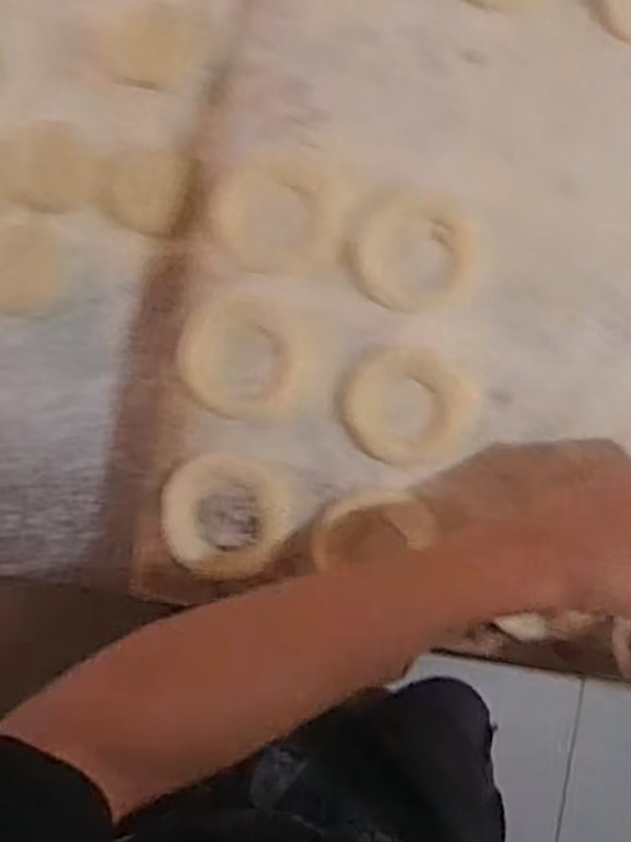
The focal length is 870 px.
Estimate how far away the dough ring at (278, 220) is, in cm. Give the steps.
Edge pixels: (209, 212), (345, 212)
Real size ≈ 7.4 cm
Size in the image = 345 − 209 = 136 px
Distance from the camera = focal length × real size / size in the image = 870 × 7.4 / 136 = 47.3 cm
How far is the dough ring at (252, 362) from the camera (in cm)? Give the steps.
Edge pixels: (175, 355), (311, 355)
Real size ≈ 7.3 cm
Size in the image = 311 − 175 = 136 px
Distance from the camera = focal length × real size / size in the image = 870 × 7.3 / 136 = 46.7 cm
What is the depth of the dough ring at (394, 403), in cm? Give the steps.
Edge pixels: (339, 405), (478, 405)
Real size ≈ 7.7 cm
Size in the image = 478 − 339 = 139 px
Distance from the camera = focal length × real size / size in the image = 870 × 7.7 / 139 = 48.2 cm
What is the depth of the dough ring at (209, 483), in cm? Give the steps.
Edge pixels: (160, 516), (292, 516)
Real size ≈ 7.1 cm
Size in the image = 292 − 160 = 132 px
Distance from the camera = focal length × real size / size in the image = 870 × 7.1 / 132 = 46.8 cm
